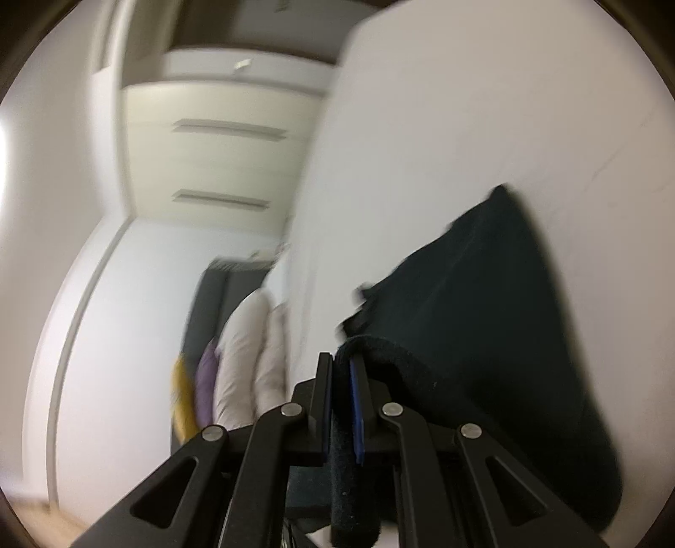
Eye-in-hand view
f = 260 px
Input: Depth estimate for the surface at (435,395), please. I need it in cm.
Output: about 10 centimetres
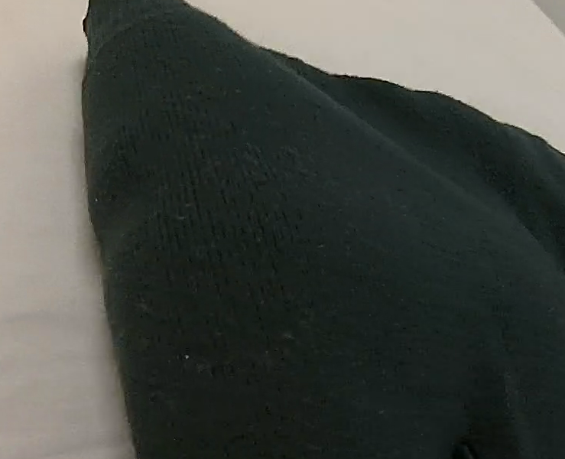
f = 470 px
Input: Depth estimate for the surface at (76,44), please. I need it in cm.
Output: about 17 centimetres
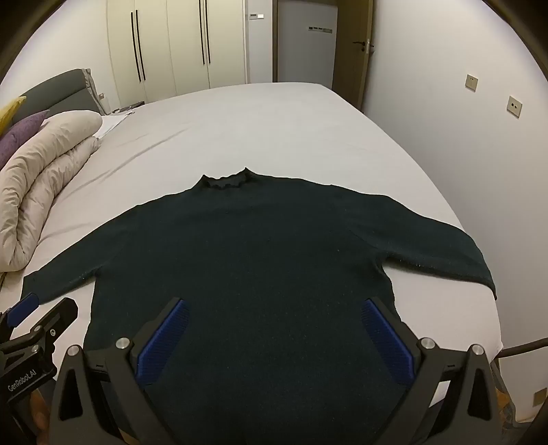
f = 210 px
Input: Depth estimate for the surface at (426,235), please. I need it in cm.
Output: about 30 centimetres
